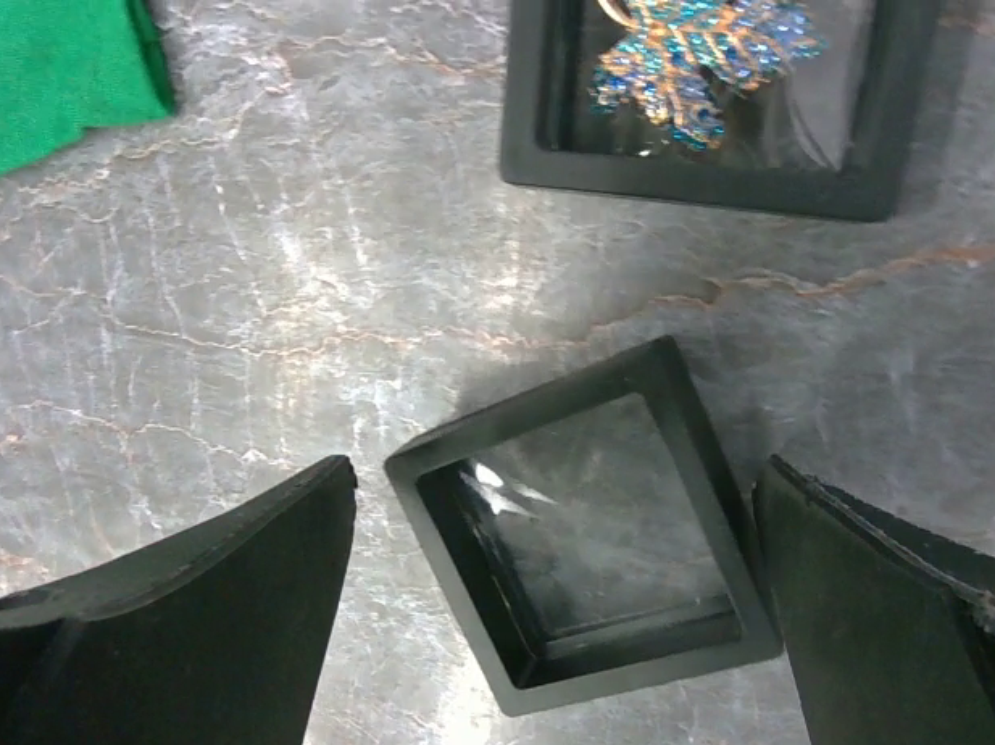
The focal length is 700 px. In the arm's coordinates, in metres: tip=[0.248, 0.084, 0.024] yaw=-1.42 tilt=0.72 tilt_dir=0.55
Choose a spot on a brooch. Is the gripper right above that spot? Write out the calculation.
Brooch: at (742, 39)
Where the gripper would land: (567, 454)
Error right in the image ≈ 0.035 m
Error up in the image ≈ 0.082 m
Image right, in the arm's axes = (cos(yaw), sin(yaw)) = (cos(-1.42), sin(-1.42)) = (0.150, -0.989)
Image up, in the arm's axes = (-sin(yaw), cos(yaw)) = (0.989, 0.150)
Move = error right × image right + error up × image up = 0.035 × (0.150, -0.989) + 0.082 × (0.989, 0.150) = (0.086, -0.022) m
Target = tip + move = (0.248, 0.084) + (0.086, -0.022) = (0.334, 0.062) m
Length of the move = √(0.086² + (-0.022)²) = 0.089 m
Lined up (within 0.02 m)? 0.089 ≥ 0.02, so no
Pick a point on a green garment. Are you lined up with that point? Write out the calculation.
Green garment: at (10, 73)
Where the gripper would land: (567, 454)
Error right in the image ≈ -0.155 m
Error up in the image ≈ 0.090 m
Image right, in the arm's axes = (cos(yaw), sin(yaw)) = (cos(-1.42), sin(-1.42)) = (0.150, -0.989)
Image up, in the arm's axes = (-sin(yaw), cos(yaw)) = (0.989, 0.150)
Move = error right × image right + error up × image up = -0.155 × (0.150, -0.989) + 0.090 × (0.989, 0.150) = (0.066, 0.167) m
Target = tip + move = (0.248, 0.084) + (0.066, 0.167) = (0.314, 0.251) m
Length of the move = √(0.066² + 0.167²) = 0.180 m
Lined up (within 0.02 m)? 0.180 ≥ 0.02, so no
